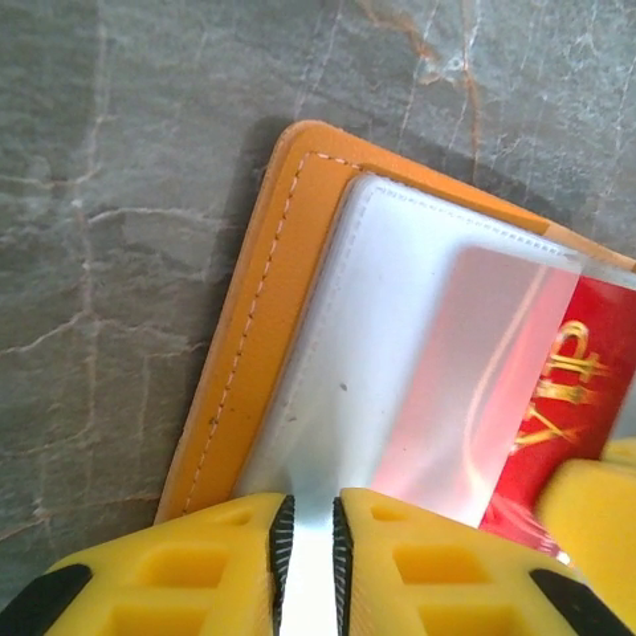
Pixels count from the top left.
1. I need the offset from my fingertips to the red VIP card at (608, 318) along my own left/right, up/down and forward/back axes.
(1) right by 6.0 cm, up by 2.7 cm, forward by 2.6 cm (2) left by 6.0 cm, up by 2.7 cm, forward by 2.6 cm (3) right by 6.0 cm, down by 2.7 cm, forward by 2.6 cm (4) left by 6.0 cm, down by 2.7 cm, forward by 2.6 cm
(1)
